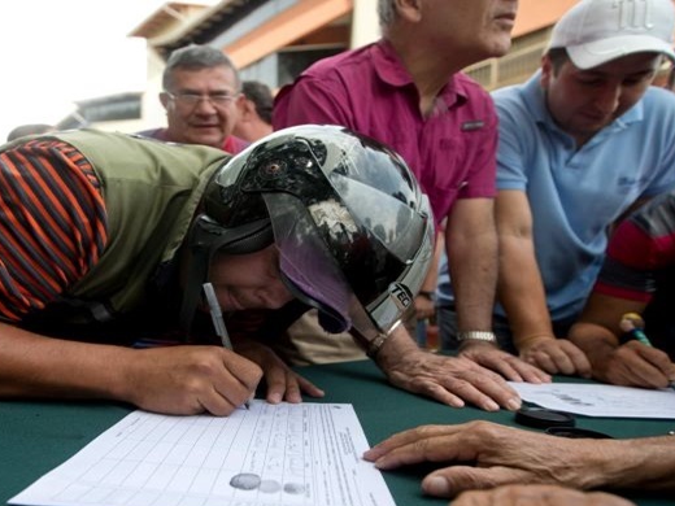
**Question:** how wide would u say the black motorcycle helmet @ (321,226) is
[m] Reply in plain English.
**Answer:** About 0.25 m.

**Question:** length the eyeglasses please
[m] Reply in plain English.
**Answer:** It comes to about 0.15 m.

**Question:** What would the ballpoint pen @ (220,322) measure tip to tip, in m? Reply in plain English.
**Answer:** 0.14 m end to end.

**Question:** Distance of the black motorcycle helmet @ (321,226) relative to the light blue polo shirt @ (580,182), in m? Reply in plain English.
**Answer:** My estimate is 0.74 m.

**Question:** For this image, determine the depth of the black motorcycle helmet @ (321,226). [m] Reply in plain English.
**Answer:** It's roughly 0.89 m from the lens.

